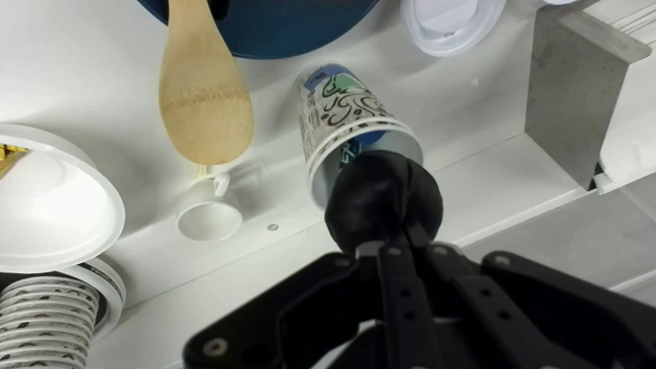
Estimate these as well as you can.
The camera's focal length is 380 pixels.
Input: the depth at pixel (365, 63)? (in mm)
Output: 348
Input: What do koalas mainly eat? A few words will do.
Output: Eucalyptus leaves
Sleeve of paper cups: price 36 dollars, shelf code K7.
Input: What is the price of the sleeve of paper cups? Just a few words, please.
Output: 36 dollars
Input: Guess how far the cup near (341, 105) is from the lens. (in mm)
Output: 259
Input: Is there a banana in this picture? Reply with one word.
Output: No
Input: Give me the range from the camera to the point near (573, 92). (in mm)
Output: 354
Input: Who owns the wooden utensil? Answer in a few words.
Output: The photo can't tell us
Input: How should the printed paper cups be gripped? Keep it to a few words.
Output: Gently, to avoid crushing them
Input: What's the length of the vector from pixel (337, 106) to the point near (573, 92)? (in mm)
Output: 245
